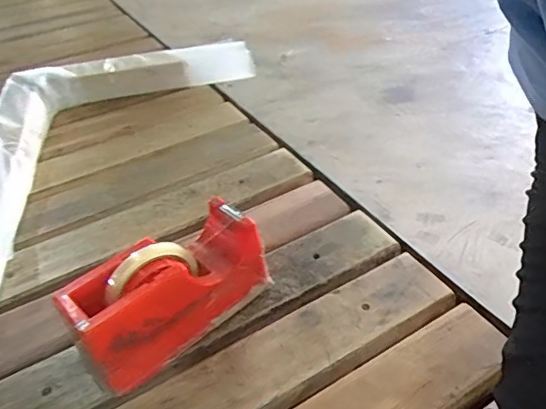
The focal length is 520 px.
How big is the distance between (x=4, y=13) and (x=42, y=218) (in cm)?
90.0

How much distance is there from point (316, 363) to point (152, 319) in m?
0.169

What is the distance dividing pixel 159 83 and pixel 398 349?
2.357 ft

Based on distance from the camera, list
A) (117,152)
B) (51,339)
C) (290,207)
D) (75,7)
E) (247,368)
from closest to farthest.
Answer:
(247,368) → (51,339) → (290,207) → (117,152) → (75,7)

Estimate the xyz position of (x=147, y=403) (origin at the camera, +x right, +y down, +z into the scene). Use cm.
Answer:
(-12.0, 19.3, 52.2)

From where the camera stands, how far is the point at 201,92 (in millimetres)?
1054

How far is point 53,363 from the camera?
0.573 meters

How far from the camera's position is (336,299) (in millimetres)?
598

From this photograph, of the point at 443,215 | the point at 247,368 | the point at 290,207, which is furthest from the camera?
the point at 443,215

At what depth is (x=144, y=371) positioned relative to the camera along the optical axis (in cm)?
53.9

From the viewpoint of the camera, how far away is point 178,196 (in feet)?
2.584

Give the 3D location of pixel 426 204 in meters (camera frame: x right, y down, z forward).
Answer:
(0.558, 0.001, 1.860)

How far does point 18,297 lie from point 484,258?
4.492ft

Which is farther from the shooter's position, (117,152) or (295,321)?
(117,152)

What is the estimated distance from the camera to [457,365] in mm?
517

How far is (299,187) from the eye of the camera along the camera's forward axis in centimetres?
78.1

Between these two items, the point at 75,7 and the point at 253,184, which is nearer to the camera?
the point at 253,184

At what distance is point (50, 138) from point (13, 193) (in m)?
0.209

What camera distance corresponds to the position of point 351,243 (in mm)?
669

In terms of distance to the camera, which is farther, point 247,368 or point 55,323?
point 55,323

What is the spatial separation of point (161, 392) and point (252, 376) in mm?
91

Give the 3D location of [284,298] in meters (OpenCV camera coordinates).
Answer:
(0.014, 0.109, 0.612)

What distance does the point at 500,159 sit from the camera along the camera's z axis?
83.90 inches
